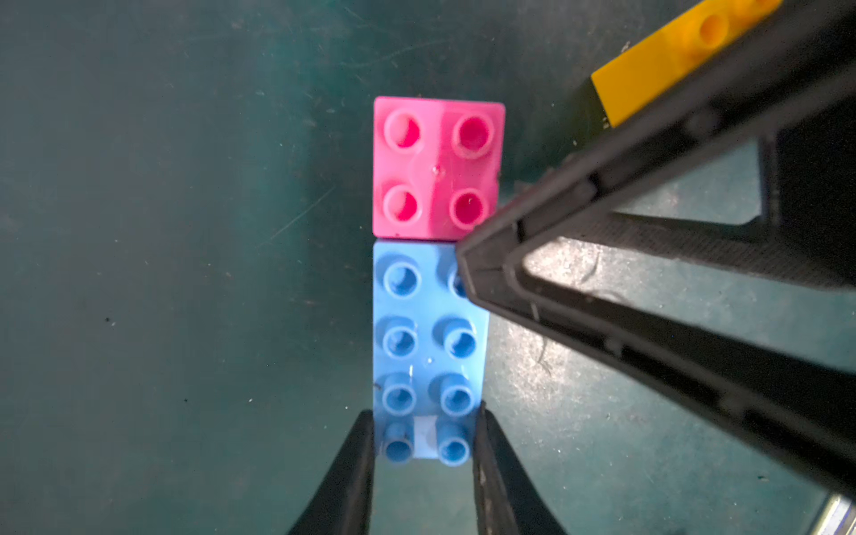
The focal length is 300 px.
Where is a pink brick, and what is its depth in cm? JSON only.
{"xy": [438, 166], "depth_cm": 8.0}
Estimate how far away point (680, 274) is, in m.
0.137
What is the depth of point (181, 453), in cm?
15.1
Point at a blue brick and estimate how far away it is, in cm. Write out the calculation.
Position in the image: (429, 342)
Edges: (430, 242), (430, 458)
Apparent size = 458 - 242 = 216 px
Physical size ~ 6.3 cm
Depth = focal length * physical size / apparent size = 300 * 6.3 / 216 = 8.8 cm
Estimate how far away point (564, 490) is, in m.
0.160
